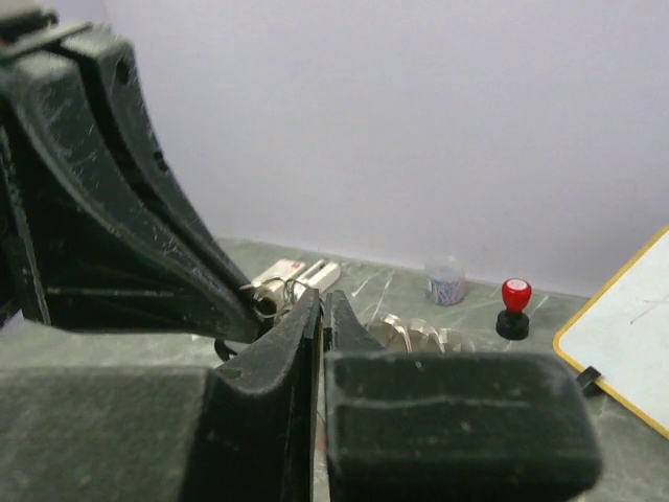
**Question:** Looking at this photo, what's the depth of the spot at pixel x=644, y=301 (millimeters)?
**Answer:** 447

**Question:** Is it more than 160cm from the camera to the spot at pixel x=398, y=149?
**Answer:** No.

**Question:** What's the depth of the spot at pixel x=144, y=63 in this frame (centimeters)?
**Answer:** 80.0

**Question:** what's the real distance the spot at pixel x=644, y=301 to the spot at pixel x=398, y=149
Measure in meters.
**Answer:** 0.382

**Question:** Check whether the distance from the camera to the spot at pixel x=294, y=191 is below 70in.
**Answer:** Yes.

